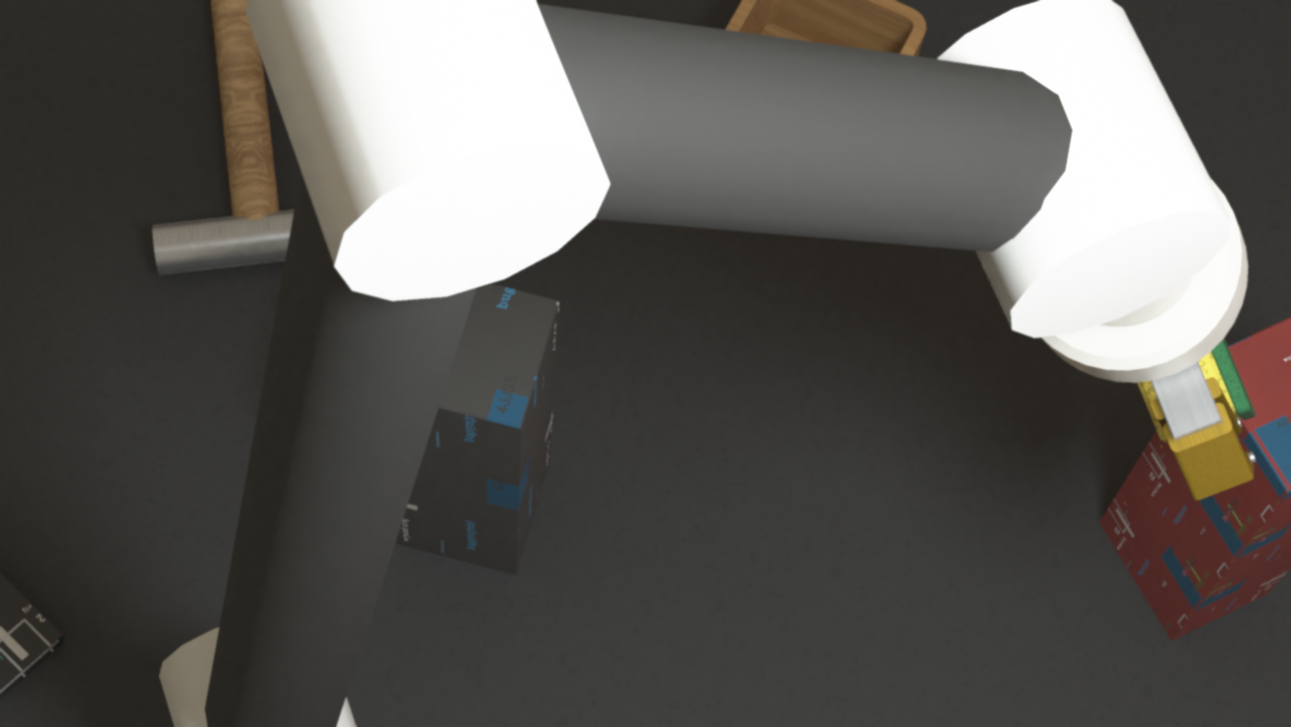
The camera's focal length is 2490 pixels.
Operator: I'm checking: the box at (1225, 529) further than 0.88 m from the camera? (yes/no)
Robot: Yes.
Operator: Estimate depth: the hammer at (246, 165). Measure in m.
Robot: It's about 1.36 m away.
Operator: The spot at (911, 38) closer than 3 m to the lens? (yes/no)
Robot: Yes.
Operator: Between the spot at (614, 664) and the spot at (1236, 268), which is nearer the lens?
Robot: It looks like the spot at (1236, 268) is nearer.
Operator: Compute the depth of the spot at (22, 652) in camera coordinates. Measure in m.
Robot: That's 1.25 m.
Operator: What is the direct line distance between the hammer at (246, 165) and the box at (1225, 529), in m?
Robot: They're about 0.55 m apart.
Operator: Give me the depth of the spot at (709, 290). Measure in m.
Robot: 1.37 m, roughly.
